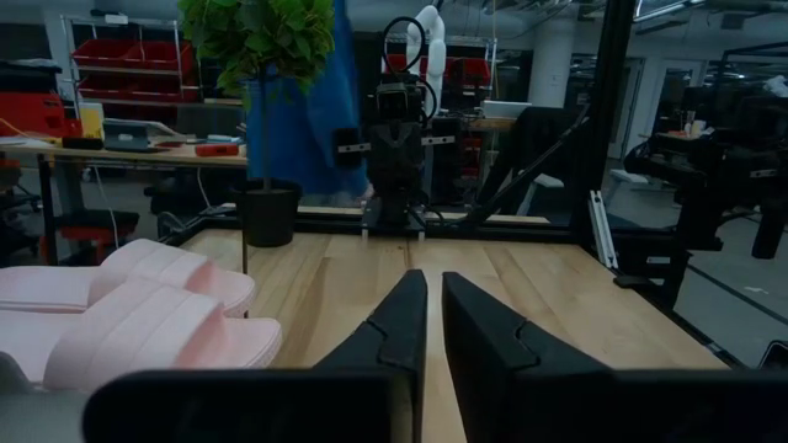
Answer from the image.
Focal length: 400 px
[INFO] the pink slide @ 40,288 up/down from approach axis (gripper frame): Down 5 in.
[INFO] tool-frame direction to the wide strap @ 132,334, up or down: Down.
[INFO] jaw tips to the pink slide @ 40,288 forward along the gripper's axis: 8 in.
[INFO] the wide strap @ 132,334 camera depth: 10 in.
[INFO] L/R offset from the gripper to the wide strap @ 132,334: Left 7 in.
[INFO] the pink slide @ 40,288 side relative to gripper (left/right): Left.
